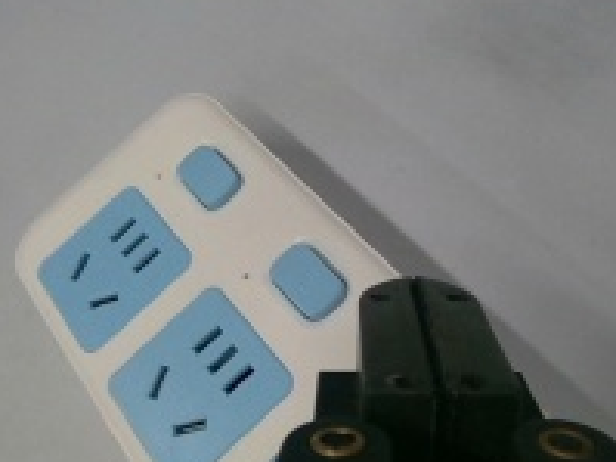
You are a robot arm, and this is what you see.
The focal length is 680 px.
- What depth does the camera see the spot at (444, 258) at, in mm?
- 173 millimetres
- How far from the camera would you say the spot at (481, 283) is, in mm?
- 166 millimetres
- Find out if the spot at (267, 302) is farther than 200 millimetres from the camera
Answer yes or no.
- no
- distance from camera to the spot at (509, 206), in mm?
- 173 millimetres
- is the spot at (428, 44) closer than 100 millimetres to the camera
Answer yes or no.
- no
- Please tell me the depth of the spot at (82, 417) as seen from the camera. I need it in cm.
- 18.9 centimetres
